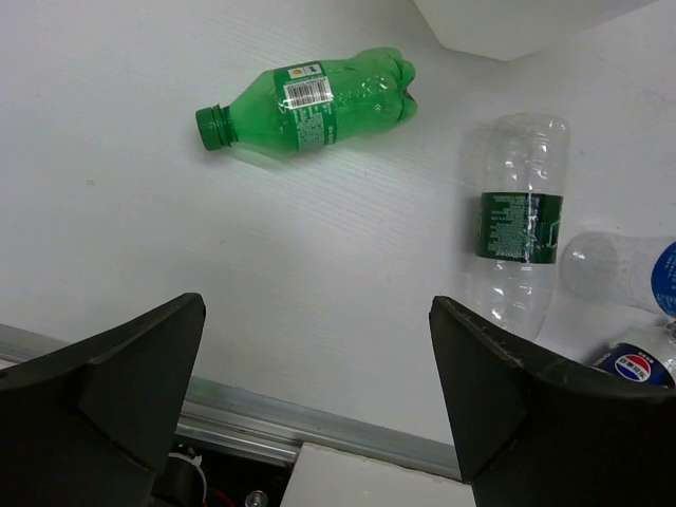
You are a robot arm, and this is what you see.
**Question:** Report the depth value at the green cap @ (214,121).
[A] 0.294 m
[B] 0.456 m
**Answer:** A

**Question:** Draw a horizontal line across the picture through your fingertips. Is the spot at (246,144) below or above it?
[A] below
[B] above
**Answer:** B

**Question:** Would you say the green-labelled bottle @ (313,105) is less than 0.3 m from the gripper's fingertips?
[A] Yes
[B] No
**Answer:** A

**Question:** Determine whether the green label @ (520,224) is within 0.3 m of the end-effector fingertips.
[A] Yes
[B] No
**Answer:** A

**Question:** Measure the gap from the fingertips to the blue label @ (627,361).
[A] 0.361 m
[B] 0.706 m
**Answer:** A

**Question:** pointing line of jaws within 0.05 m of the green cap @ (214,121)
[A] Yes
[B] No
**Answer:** B

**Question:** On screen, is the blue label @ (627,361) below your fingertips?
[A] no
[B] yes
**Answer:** B

